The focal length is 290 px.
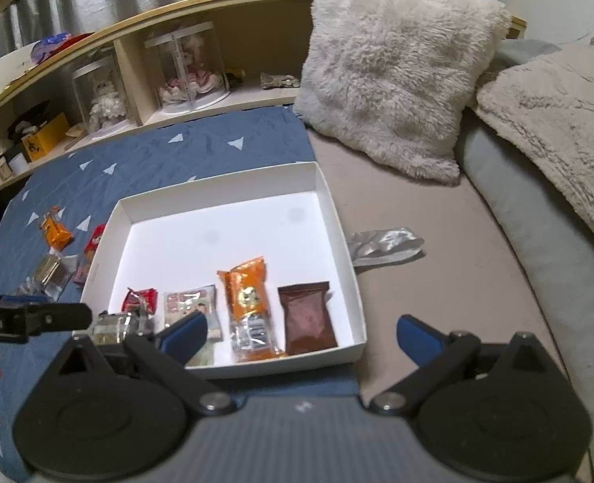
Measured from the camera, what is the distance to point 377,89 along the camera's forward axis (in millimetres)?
429

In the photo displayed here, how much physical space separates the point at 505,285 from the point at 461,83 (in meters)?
0.317

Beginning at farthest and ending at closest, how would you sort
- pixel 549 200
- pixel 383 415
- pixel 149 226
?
pixel 149 226, pixel 549 200, pixel 383 415

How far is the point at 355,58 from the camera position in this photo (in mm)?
416

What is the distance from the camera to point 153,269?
380 mm

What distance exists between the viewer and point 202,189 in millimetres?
429

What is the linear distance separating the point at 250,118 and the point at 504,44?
1.899ft

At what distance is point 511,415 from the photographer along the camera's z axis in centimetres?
4.2

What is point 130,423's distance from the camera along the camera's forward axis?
0.044m

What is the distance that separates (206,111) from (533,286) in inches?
29.95

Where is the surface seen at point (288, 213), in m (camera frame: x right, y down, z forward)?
(-0.012, -0.040, 0.427)

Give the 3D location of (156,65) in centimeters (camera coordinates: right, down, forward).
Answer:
(-37.5, -46.7, 61.7)

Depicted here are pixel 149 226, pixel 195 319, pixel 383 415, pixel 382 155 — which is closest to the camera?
pixel 383 415

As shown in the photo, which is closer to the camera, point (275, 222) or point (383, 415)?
point (383, 415)

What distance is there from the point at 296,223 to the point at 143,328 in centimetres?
24.4

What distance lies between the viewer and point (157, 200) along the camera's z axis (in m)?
0.429

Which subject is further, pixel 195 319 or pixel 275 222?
pixel 275 222

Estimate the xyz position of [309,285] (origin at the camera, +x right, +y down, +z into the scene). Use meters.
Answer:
(0.014, 0.049, 0.323)

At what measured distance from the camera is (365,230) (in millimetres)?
417

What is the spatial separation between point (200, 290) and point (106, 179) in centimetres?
39.9

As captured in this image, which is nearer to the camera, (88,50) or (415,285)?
(415,285)

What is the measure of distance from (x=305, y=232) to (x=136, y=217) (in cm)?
28.4

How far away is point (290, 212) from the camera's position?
1.404 ft
